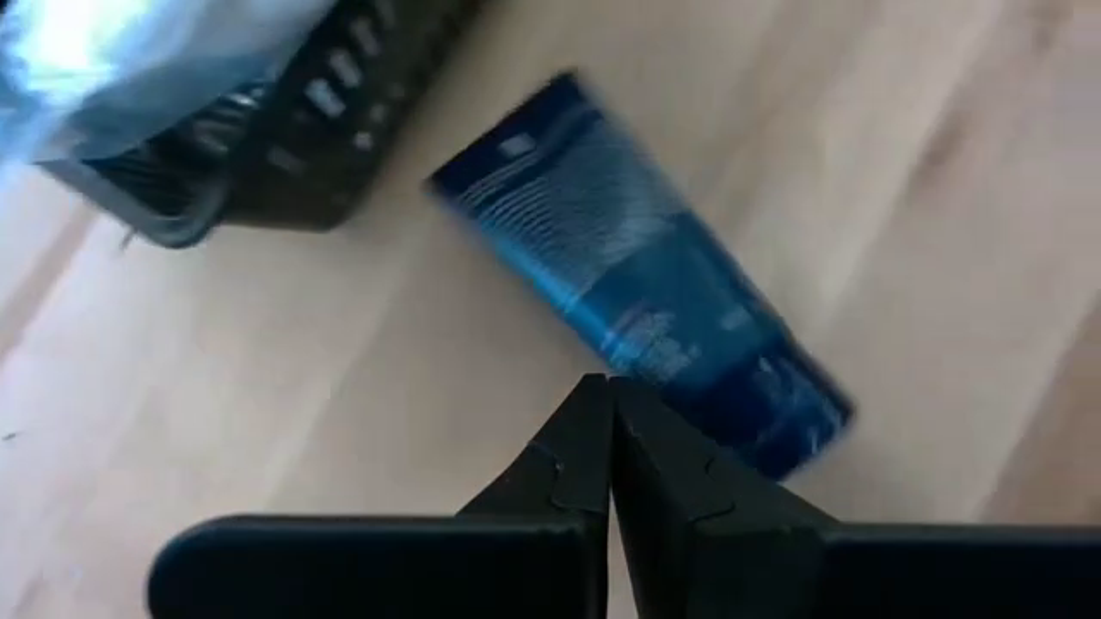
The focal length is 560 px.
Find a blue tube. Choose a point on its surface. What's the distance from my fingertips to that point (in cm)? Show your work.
Where the fingertips would meet: at (606, 411), depth ≈ 11.0 cm
Blue tube: at (645, 294), depth ≈ 11.3 cm
Forward = object depth - fingertip depth = 11.3 - 11.0 = 0.3 cm
Right of the fingertips ≈ 0.8 cm
Down from the fingertips ≈ -2.3 cm
Straight-line distance = sqrt(forward^2 + right^2 + down^2) = sqrt(0.3^2 + 0.8^2 + (-2.3)^2) = 2.5 cm
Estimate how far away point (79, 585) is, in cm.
14.2
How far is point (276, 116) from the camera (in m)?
0.095
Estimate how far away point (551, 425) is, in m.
0.081
